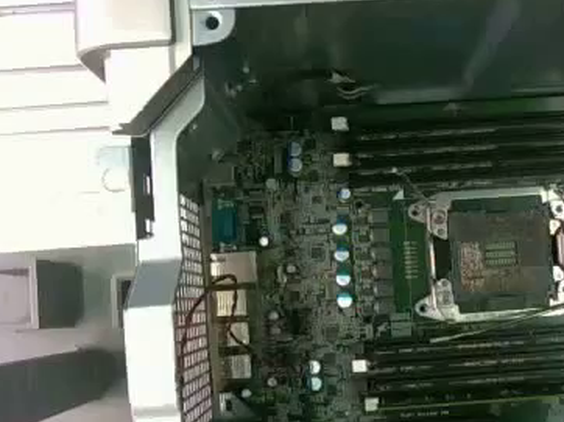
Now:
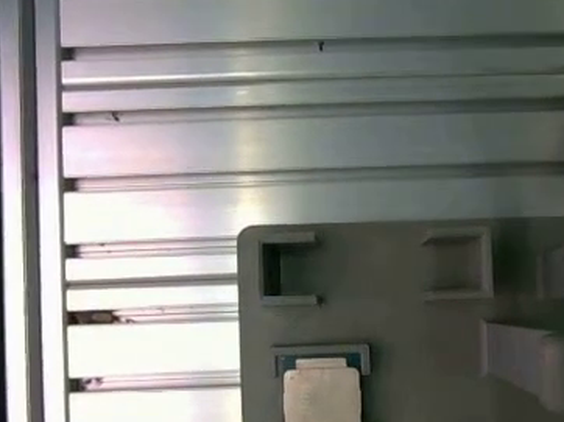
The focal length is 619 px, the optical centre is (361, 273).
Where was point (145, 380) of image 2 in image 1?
out of view
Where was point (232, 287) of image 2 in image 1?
out of view
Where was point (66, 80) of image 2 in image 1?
out of view
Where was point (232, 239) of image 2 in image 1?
out of view
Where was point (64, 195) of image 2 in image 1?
out of view
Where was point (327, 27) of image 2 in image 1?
out of view
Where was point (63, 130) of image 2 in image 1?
out of view
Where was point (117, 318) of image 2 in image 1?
out of view
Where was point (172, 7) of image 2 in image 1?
out of view
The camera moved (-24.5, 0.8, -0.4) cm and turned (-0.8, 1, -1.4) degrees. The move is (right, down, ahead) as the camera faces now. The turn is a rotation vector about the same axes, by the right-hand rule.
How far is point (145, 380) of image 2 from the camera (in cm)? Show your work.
In image 1: out of view, so can't triangulate
Estimated depth: about 36.3 cm
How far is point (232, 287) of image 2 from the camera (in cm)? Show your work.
In image 1: out of view, so can't triangulate
Estimated depth: about 36.5 cm
